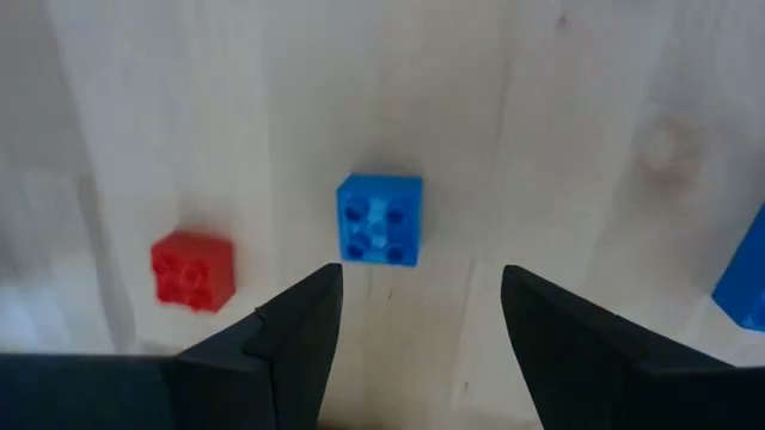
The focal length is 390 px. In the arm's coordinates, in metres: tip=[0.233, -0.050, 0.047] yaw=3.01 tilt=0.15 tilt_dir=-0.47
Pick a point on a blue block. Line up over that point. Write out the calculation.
Blue block: at (378, 198)
Where the gripper would land: (430, 221)
Gap right in the image ~ -0.018 m
Gap up in the image ~ 0.015 m
Image right, in the arm's axes = (cos(yaw), sin(yaw)) = (cos(3.01), sin(3.01)) = (-0.991, 0.131)
Image up, in the arm's axes = (-sin(yaw), cos(yaw)) = (-0.131, -0.991)
Move = gap right * image right + gap up * image up = -0.018 * (-0.991, 0.131) + 0.015 * (-0.131, -0.991) = (0.016, -0.017) m
Goal = tip + move = (0.233, -0.050) + (0.016, -0.017) = (0.249, -0.067) m
Distance to move = sqrt(0.016**2 + (-0.017)**2) = 0.023 m
Lined up before moving (within 0.02 m)? 0.023 >= 0.02, so no
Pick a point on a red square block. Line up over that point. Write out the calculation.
Red square block: at (193, 256)
Where the gripper would land: (430, 221)
Gap right in the image ~ -0.110 m
Gap up in the image ~ -0.019 m
Image right, in the arm's axes = (cos(yaw), sin(yaw)) = (cos(3.01), sin(3.01)) = (-0.991, 0.131)
Image up, in the arm's axes = (-sin(yaw), cos(yaw)) = (-0.131, -0.991)
Move = gap right * image right + gap up * image up = -0.110 * (-0.991, 0.131) + (-0.019) * (-0.131, -0.991) = (0.111, 0.004) m
Goal = tip + move = (0.233, -0.050) + (0.111, 0.004) = (0.344, -0.046) m
Distance to move = sqrt(0.111**2 + 0.004**2) = 0.111 m
Lined up before moving (within 0.02 m)? 0.111 >= 0.02, so no
